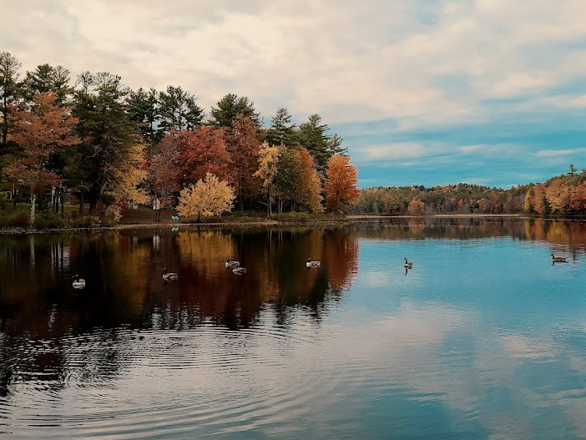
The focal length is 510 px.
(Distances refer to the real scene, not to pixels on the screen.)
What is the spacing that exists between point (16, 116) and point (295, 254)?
44.0 m

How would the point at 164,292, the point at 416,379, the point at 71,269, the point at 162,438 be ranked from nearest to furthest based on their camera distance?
the point at 162,438, the point at 416,379, the point at 164,292, the point at 71,269

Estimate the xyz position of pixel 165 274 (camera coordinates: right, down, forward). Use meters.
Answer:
(-6.91, 2.95, 28.67)

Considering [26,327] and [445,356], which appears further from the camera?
[26,327]

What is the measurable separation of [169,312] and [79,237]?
138 ft

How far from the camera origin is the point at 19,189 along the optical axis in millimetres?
71323

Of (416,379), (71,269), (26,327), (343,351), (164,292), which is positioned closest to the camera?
(416,379)

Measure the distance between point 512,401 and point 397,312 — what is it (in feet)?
30.9

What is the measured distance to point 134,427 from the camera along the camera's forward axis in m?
10.5

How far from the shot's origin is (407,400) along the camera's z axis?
1162 cm

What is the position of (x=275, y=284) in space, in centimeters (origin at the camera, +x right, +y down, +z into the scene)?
(-87, 345, 2774)

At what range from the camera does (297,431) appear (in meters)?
10.2

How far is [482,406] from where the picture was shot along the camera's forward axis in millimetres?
11162

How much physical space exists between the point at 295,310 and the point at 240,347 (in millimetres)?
5772

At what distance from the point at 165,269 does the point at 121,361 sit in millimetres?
19055

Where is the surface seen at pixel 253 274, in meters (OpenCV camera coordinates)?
(-2.34, 3.28, 31.31)

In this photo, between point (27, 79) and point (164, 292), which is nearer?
point (164, 292)

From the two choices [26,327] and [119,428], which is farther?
[26,327]

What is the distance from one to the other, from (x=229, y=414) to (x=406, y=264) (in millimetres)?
25063

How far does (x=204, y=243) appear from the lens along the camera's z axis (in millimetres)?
52527

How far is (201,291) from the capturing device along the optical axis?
84.1ft

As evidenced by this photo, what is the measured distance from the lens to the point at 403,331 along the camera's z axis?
17.6 m

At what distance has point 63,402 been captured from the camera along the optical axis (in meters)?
11.9
